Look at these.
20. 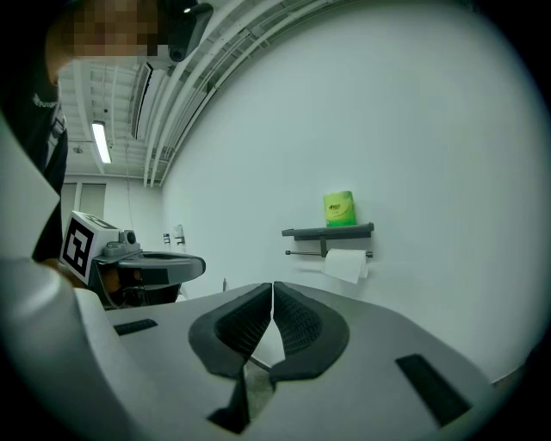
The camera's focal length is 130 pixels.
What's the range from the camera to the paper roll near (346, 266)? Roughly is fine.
32 cm.
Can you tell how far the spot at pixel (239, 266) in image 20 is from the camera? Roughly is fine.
77 cm.
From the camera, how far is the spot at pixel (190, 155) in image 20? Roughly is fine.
139 cm.
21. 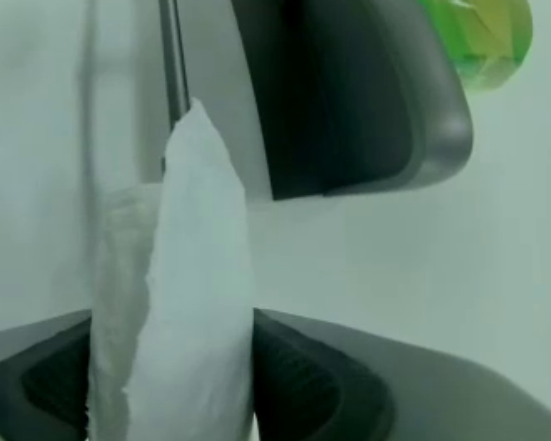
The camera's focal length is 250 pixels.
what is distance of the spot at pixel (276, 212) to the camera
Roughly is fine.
16 cm.
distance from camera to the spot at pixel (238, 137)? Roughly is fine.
15 cm.
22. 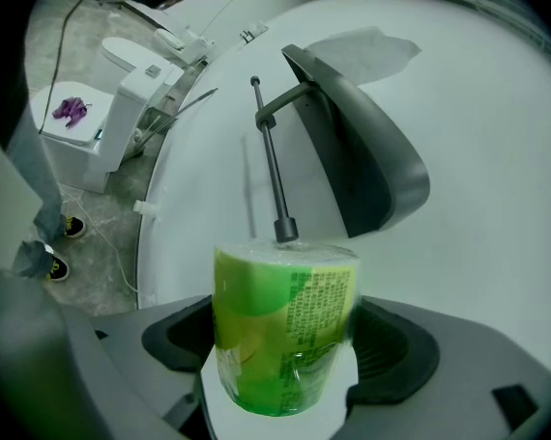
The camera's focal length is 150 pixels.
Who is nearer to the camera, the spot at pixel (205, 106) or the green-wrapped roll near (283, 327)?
The green-wrapped roll near (283, 327).
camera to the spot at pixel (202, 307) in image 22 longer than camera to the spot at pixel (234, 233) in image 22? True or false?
False.
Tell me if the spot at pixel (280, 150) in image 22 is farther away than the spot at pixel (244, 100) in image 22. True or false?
False.
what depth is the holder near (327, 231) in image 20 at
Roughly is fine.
36 cm.
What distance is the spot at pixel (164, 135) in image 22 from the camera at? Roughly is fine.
97 cm.
